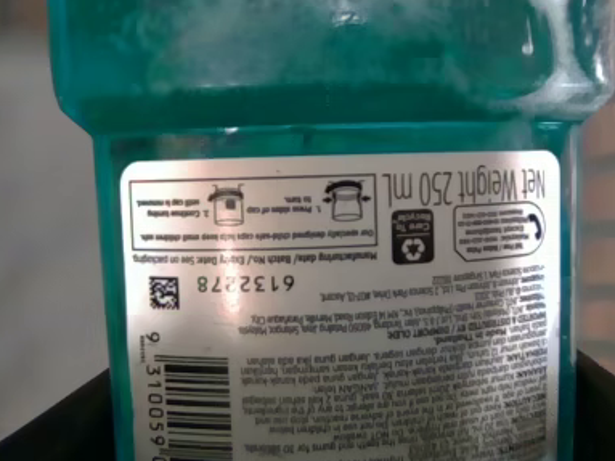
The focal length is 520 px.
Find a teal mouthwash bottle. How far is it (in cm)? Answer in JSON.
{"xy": [333, 61], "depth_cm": 6.7}
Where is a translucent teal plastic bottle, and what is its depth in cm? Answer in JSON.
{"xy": [275, 29], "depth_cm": 6.7}
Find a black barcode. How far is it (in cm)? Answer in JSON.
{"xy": [198, 384], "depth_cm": 6.6}
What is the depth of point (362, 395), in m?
0.067
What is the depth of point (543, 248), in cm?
7.0
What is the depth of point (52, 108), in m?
0.258
